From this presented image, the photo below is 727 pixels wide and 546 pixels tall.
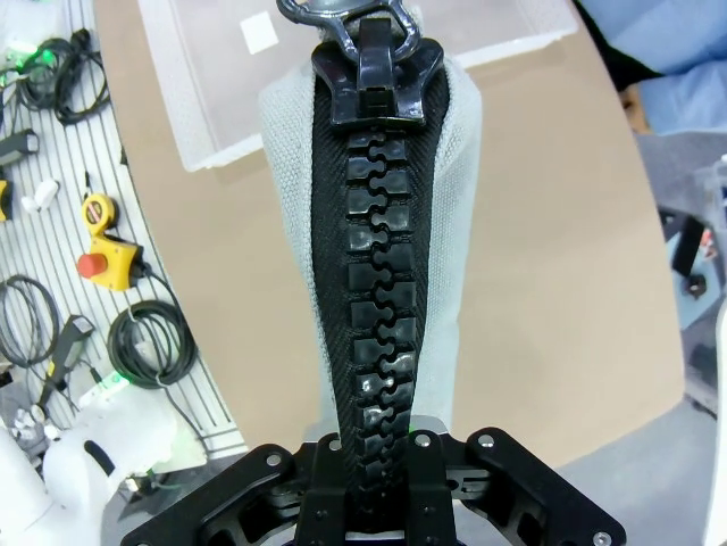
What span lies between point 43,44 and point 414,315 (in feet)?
2.963

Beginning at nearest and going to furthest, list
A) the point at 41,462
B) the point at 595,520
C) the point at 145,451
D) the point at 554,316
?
the point at 595,520
the point at 554,316
the point at 145,451
the point at 41,462

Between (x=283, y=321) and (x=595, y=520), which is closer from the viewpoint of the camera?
(x=595, y=520)

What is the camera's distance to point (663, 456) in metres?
1.419

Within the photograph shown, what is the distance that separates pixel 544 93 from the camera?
40.8 centimetres

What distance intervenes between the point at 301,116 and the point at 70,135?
75.4 cm

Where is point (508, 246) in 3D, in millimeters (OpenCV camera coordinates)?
(161, -39, 441)

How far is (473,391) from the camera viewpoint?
0.471 meters

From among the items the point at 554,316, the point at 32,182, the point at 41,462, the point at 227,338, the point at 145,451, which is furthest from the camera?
the point at 41,462

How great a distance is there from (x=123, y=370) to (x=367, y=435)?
66.5 cm

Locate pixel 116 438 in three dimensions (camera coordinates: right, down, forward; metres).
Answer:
(-0.362, 0.229, 0.497)

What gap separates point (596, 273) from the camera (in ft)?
1.435

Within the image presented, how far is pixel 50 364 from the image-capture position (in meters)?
0.626

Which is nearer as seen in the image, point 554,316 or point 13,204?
point 554,316

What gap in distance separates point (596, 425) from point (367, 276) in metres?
0.528

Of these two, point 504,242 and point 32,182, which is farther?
point 32,182

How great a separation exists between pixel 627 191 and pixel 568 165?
0.283 feet

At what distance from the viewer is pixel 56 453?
0.407 metres

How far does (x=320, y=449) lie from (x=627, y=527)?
7.403 feet

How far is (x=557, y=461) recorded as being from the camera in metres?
0.480

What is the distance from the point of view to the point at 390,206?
0.088 metres

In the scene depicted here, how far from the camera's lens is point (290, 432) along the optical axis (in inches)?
19.55

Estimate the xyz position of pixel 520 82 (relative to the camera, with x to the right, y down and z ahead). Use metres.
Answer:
(0.178, -0.225, 0.409)
